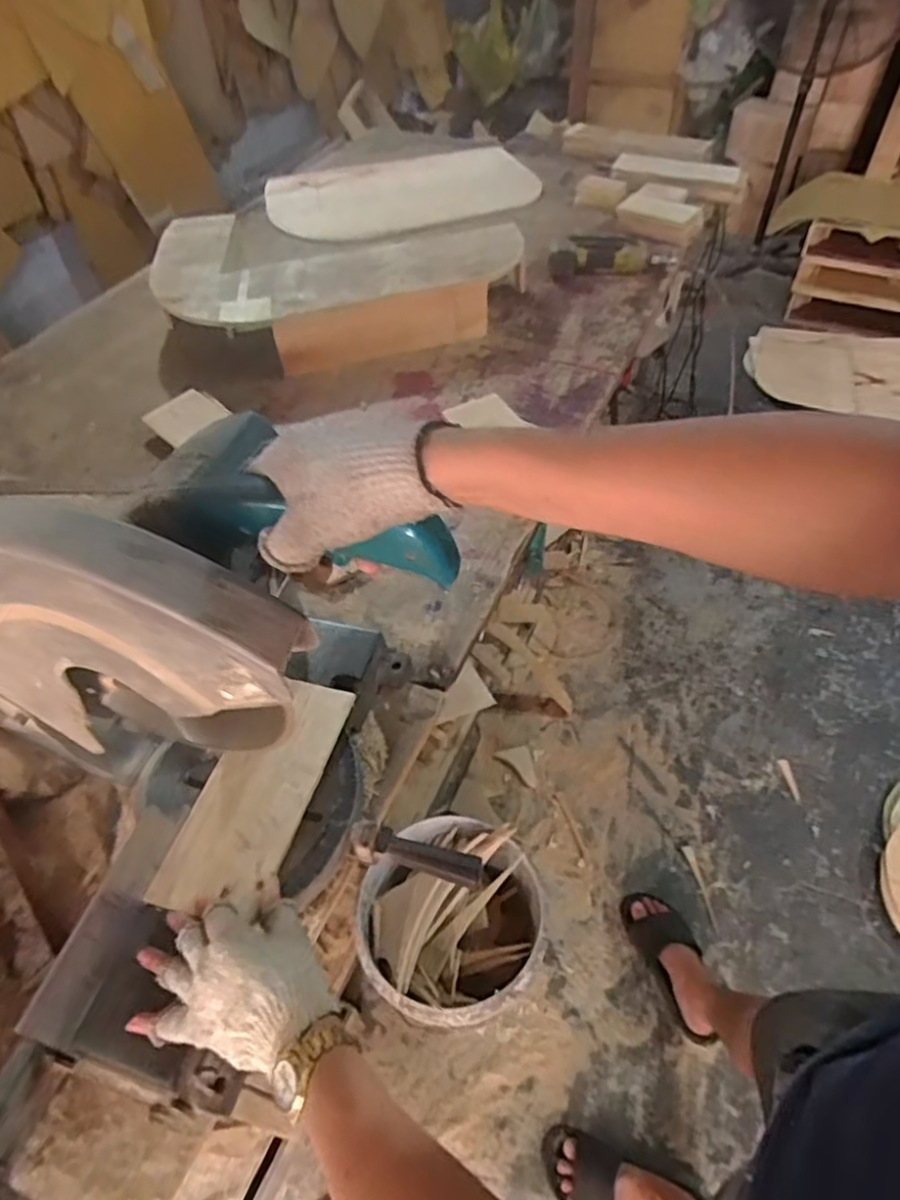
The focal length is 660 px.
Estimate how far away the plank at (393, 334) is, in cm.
116.8
